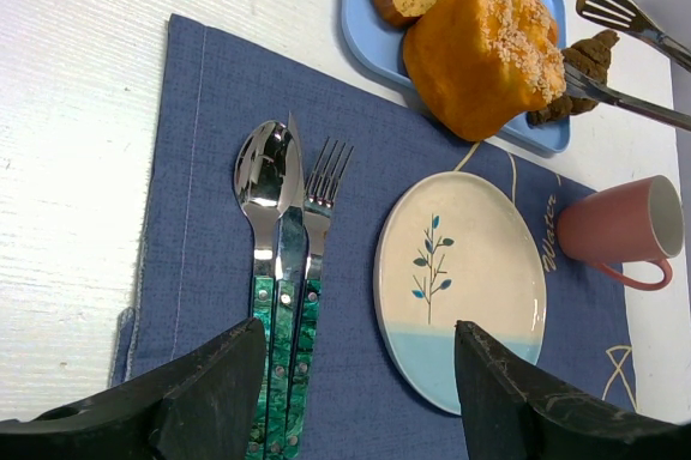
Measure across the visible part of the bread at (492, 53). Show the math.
Actual size ≈ 13.1 cm
Edges: (422, 99), (550, 16)
Size in pixels = √((550 - 422)² + (99 - 16)²) = 153 px
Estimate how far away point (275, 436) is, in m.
0.288
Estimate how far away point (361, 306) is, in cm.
34.3
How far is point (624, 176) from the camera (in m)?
0.636
